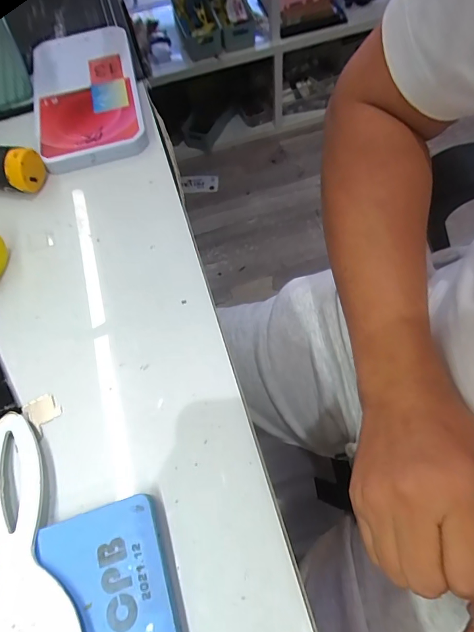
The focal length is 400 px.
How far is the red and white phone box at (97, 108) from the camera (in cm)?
35.7
